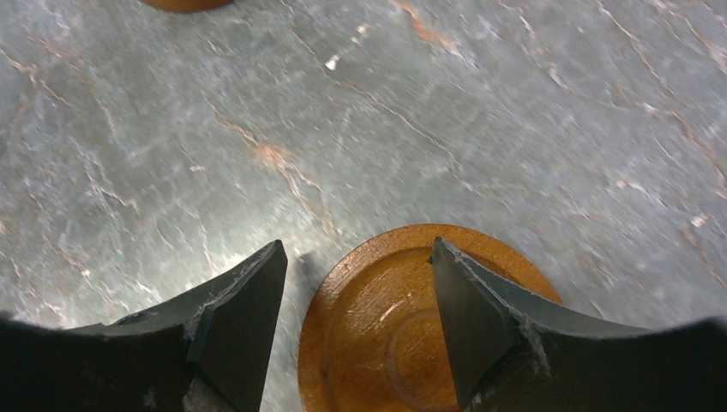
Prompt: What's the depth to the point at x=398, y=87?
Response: Close to 7.1 inches.

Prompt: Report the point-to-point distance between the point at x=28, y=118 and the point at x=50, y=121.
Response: About 0.5 inches apart.

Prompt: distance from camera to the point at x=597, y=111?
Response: 6.7 inches or so.

